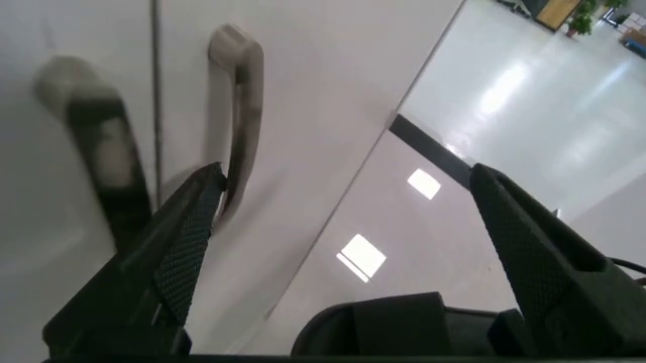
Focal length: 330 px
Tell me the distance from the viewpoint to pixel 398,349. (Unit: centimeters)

About 25.3 centimeters from the camera.

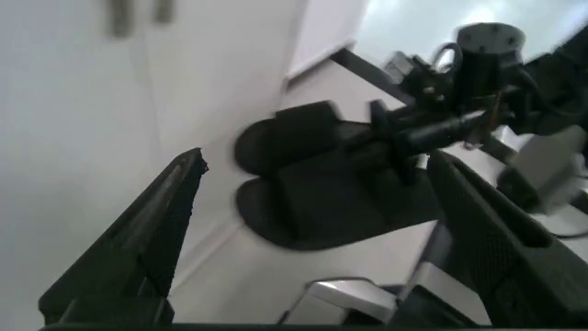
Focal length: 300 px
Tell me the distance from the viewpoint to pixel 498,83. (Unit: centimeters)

About 28.6 centimeters from the camera.

